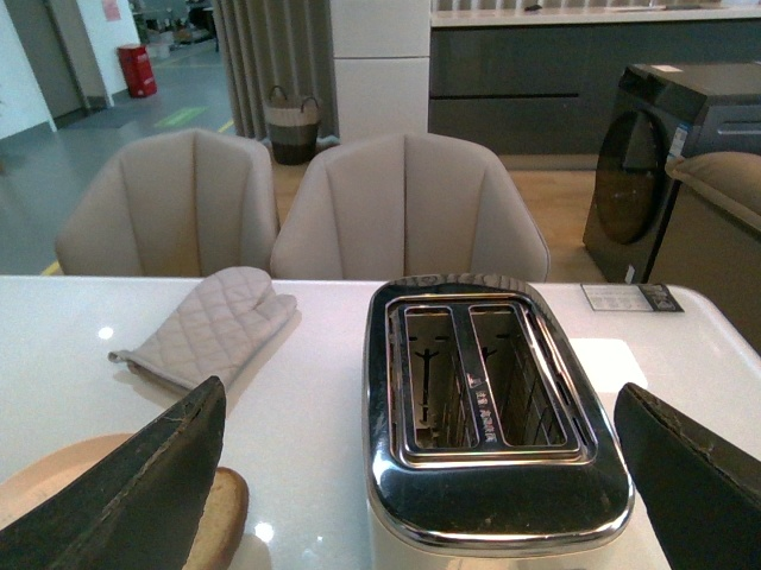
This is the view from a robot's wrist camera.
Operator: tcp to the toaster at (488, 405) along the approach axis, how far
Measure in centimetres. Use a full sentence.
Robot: Along the tool axis, the toaster at (488, 405) sits beyond the tool tip by 14.8 centimeters.
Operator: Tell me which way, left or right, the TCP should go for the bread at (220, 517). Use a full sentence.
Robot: In this image, the bread at (220, 517) sits on the gripper's left.
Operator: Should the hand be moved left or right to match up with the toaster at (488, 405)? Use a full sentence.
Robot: To reach the toaster at (488, 405), the hand has to go right.
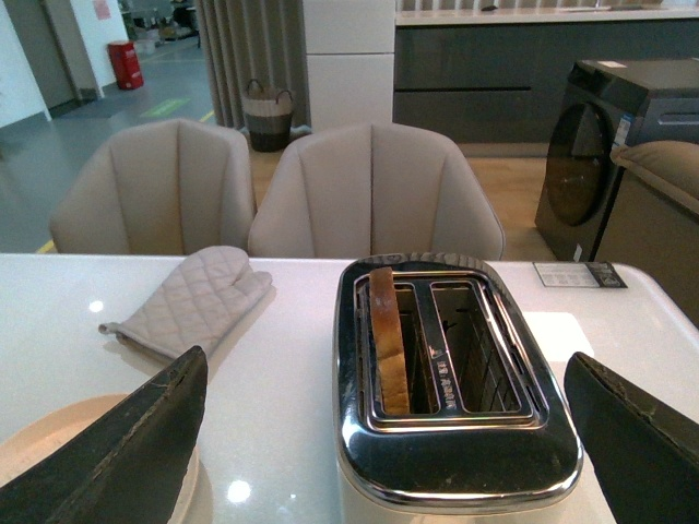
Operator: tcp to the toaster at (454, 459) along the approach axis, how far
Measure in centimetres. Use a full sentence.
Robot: Along the tool axis, the toaster at (454, 459) sits beyond the tool tip by 8.3 centimeters.
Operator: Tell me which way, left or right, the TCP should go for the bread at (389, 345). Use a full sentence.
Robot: In this image, the bread at (389, 345) sits on the gripper's right.
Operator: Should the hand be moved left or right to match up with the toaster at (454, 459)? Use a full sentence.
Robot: To reach the toaster at (454, 459), the hand has to go right.
